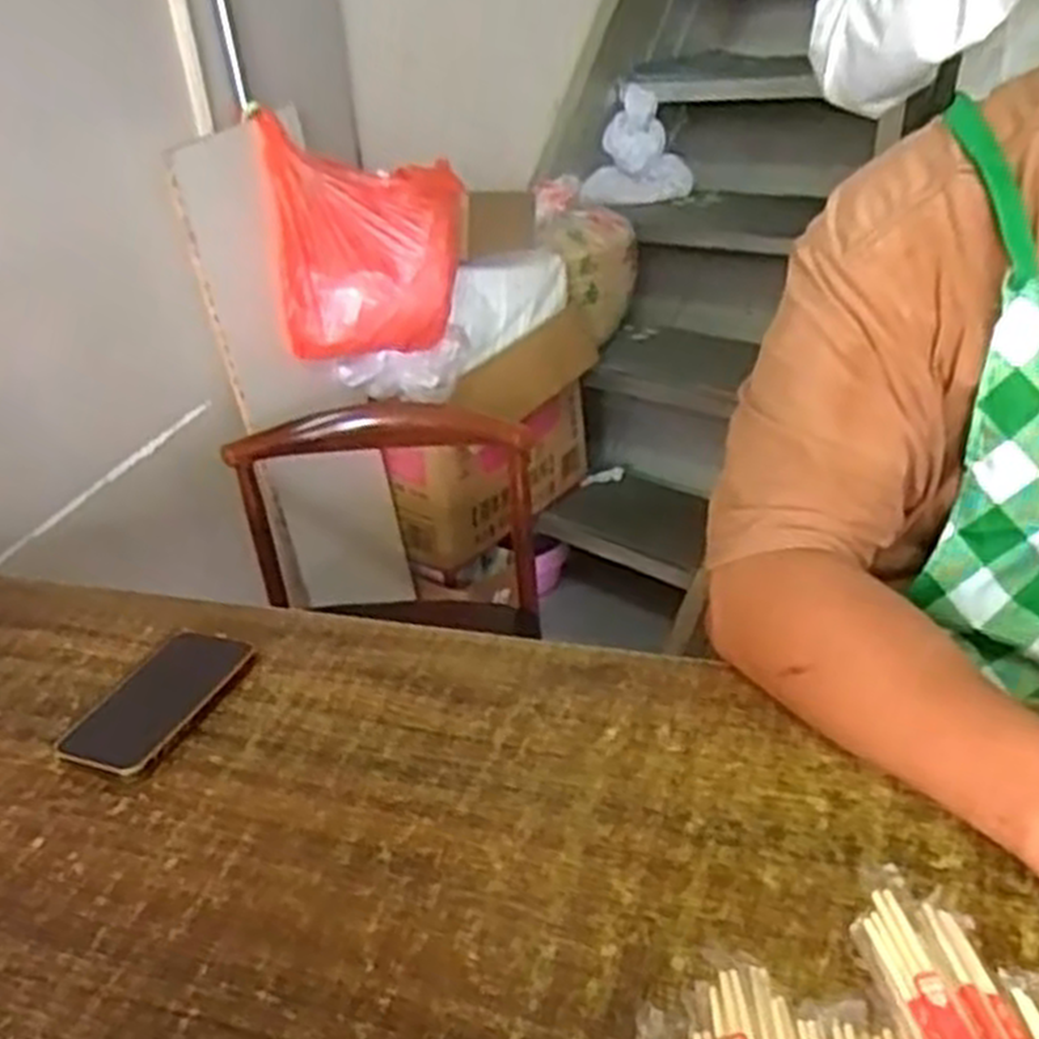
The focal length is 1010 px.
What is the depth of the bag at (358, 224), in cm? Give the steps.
Opposite edges: (289, 135), (290, 352)
Actual size ≈ 31.0 cm
Size in pixels = √((290 − 289)² + (352 − 135)²) = 217 px
Depth = focal length × actual size / size in pixels = 1010 × 31.0 / 217 = 144.3 cm
